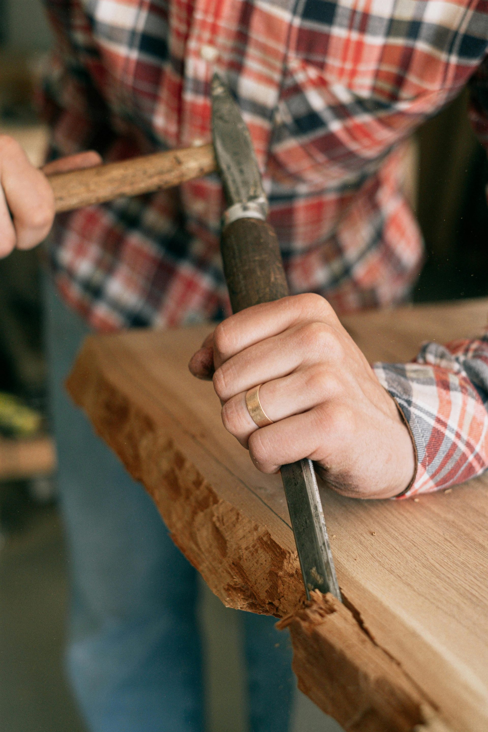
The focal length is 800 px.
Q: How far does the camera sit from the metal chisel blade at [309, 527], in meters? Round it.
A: 0.49 meters
